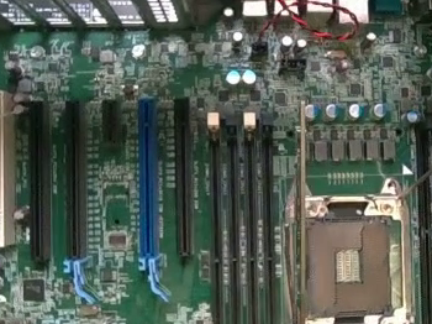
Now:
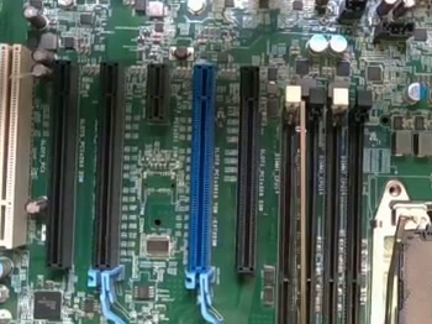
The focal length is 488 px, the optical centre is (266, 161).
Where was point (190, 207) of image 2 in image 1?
[140, 208]
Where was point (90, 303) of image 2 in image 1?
[67, 286]
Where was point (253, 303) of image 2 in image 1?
[194, 280]
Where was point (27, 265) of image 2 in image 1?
[16, 259]
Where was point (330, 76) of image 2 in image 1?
[245, 101]
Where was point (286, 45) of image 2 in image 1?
[210, 79]
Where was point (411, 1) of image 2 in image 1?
[303, 42]
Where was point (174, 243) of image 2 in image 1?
[130, 236]
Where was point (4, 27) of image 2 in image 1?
out of view
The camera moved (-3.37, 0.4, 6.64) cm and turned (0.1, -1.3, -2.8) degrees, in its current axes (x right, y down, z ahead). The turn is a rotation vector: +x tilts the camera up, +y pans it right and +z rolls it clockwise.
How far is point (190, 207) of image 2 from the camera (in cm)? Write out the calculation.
In image 1: (140, 208)
Lens distortion: small
Without the rotation = (140, 208) rotated by (-0.1, 1.3, 2.8) degrees = (150, 203)
Shift in x = 150 − 190 = -40 px
Pixels from centre = 150 − 266 = -116 px
Depth = (focal length × move right − pixels from centre × move ahead) ÷ shift = (488 × (-3.37) − (-116) × 6.64) ÷ (-40) = (-1644.56 − (-770.24)) ÷ (-40) = -874.32 ÷ (-40) = 21.9 cm
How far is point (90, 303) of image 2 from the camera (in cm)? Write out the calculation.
In image 1: (67, 286)
Lens distortion: small
Without the rotation = (67, 286) rotated by (-0.1, 1.3, 2.8) degrees = (74, 276)
Shift in y = 276 − 303 = -27 px
Pixels from centre = 276 − 161 = 115 px
Depth = (focal length × move down − pixels from centre × move ahead) ÷ shift = (488 × 0.4 − 115 × 6.64) ÷ (-27) = (195.2 − 763.6) ÷ (-27) = -568.4 ÷ (-27) = 21.1 cm
